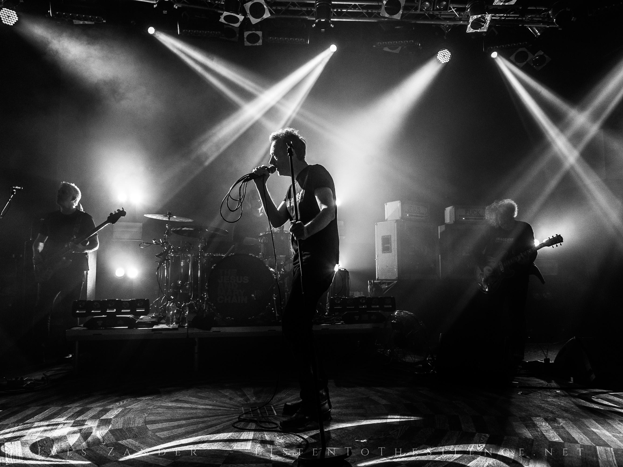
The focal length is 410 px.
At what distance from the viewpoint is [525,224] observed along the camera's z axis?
4.81m

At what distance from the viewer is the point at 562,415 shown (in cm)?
305

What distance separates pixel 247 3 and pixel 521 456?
6.63 metres

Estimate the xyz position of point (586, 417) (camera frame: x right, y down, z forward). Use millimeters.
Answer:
(1954, 1305, 3003)

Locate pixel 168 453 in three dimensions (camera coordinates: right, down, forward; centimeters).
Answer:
(-79, 121, 226)

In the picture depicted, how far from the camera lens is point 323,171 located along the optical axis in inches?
114

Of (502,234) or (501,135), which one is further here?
(501,135)

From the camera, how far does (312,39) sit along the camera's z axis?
7.07 meters

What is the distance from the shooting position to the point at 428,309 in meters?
7.03

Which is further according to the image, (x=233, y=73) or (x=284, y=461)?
(x=233, y=73)

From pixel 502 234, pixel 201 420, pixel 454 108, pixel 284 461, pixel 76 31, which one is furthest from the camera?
pixel 454 108

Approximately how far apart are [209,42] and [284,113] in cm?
203

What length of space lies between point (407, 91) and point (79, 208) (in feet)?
22.8

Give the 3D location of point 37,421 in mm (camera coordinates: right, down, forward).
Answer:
(-1891, 1297, 2808)

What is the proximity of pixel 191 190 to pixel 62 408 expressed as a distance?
18.5 ft

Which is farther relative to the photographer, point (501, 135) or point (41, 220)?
point (501, 135)

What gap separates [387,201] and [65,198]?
246 inches

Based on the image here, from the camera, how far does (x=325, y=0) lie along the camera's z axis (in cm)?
649

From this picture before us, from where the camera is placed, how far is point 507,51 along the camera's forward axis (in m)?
8.09

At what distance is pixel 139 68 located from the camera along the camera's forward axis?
26.6 ft

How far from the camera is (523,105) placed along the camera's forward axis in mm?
8692

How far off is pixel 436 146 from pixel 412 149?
0.52 metres

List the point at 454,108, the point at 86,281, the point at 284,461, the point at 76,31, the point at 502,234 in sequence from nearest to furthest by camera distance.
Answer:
the point at 284,461 → the point at 502,234 → the point at 86,281 → the point at 76,31 → the point at 454,108
